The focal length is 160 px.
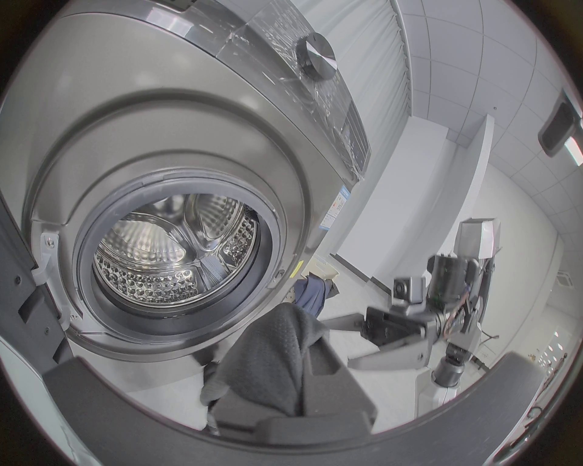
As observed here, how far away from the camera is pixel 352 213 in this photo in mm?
2115

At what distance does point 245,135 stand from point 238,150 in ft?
0.060

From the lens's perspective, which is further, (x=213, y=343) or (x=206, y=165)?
(x=213, y=343)

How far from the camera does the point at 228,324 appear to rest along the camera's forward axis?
0.326 meters

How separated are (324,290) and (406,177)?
2.424 metres

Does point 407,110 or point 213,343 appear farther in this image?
point 407,110

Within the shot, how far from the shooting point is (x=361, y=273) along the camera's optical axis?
7.752 feet

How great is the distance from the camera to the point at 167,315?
253 millimetres

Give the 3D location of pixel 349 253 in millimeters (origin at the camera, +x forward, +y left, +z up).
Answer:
(2442, -946, -341)

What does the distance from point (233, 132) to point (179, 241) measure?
44.3 cm

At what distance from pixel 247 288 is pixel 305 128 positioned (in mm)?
323

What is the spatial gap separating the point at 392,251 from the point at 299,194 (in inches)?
101.32

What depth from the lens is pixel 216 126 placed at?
122 millimetres

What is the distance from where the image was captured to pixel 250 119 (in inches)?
5.30

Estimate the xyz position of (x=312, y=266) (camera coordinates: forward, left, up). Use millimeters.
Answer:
(1043, -144, -230)

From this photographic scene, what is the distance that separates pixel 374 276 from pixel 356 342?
5.711 feet

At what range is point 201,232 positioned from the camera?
0.482 metres

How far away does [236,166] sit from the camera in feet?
0.531

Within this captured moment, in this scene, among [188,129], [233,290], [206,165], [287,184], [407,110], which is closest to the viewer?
[188,129]

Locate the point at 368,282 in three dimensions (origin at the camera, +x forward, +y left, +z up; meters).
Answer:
(2.382, -1.271, -0.831)

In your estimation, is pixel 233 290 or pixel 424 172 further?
pixel 424 172

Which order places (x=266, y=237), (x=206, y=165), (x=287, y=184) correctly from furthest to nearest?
(x=266, y=237) → (x=287, y=184) → (x=206, y=165)

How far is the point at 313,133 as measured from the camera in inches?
7.43
